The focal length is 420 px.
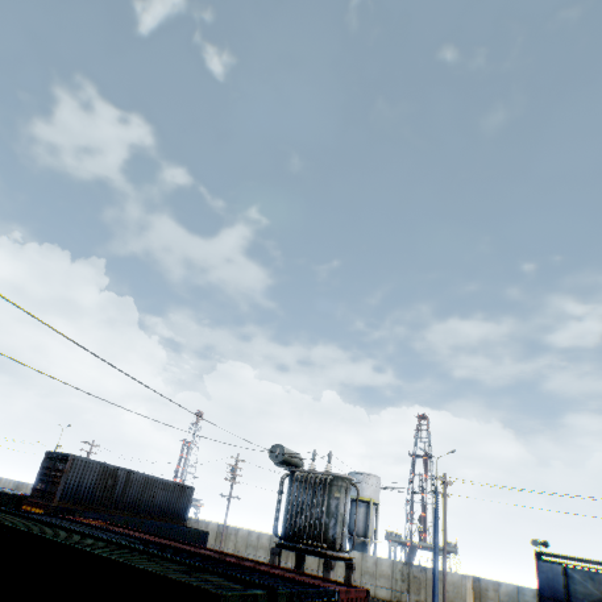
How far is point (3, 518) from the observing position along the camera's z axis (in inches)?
450

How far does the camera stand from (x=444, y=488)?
29.2 meters

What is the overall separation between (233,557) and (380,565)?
902 inches

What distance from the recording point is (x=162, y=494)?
29336 millimetres

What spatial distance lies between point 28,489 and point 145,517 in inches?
1552

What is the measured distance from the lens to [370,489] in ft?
171

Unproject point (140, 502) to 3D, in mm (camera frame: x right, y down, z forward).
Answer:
(-11497, 14483, 27386)

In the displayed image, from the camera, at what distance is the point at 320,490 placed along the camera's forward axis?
15547mm

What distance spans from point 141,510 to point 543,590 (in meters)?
29.1

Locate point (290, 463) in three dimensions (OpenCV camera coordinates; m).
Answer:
(-0.57, 7.18, 17.68)

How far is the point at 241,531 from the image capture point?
3775cm

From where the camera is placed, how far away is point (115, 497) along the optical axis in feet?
84.1

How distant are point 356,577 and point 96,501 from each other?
2115 centimetres

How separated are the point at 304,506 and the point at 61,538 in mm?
8744

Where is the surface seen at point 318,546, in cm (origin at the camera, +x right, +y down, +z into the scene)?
(55, 914, 1481)

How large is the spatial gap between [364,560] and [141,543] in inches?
1017

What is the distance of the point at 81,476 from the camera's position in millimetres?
23719

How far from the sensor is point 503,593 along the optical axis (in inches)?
1214
